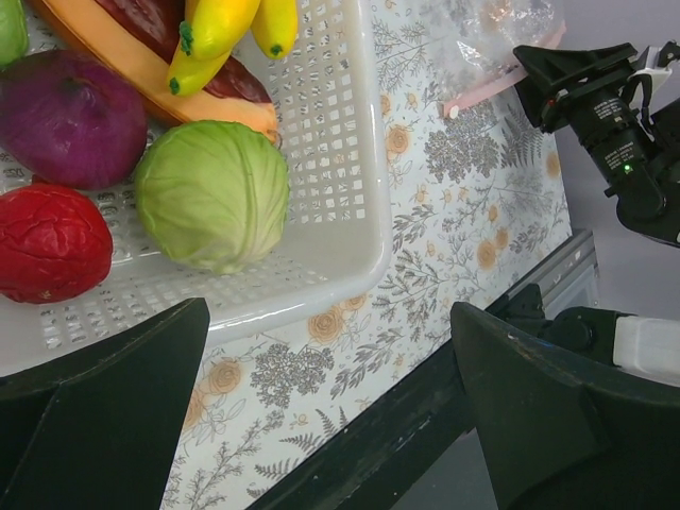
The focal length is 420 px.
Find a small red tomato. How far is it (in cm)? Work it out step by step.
Location: (55, 236)
Endpoints: (56, 185), (56, 301)
Span in pixels = 301 − 185 = 116 px
Physical span ≈ 6.2 cm
Distance from the camera = focal length × physical span ÷ span in pixels = 420 × 6.2 ÷ 116 = 22.4 cm
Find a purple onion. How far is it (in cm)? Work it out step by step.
Location: (71, 116)
Endpoints: (73, 51), (73, 187)
Span in pixels = 187 − 51 = 136 px
Physical span ≈ 7.5 cm
Distance from the camera = focal length × physical span ÷ span in pixels = 420 × 7.5 ÷ 136 = 23.2 cm
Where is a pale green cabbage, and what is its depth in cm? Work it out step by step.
Location: (210, 181)
Endpoints: (137, 197), (288, 197)
Span in pixels = 288 − 137 = 151 px
Physical span ≈ 9.0 cm
Distance from the camera = focal length × physical span ÷ span in pixels = 420 × 9.0 ÷ 151 = 25.0 cm
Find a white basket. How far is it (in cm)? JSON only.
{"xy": [332, 255], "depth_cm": 30.6}
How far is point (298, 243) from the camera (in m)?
0.33
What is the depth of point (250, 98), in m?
0.31
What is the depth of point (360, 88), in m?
0.28
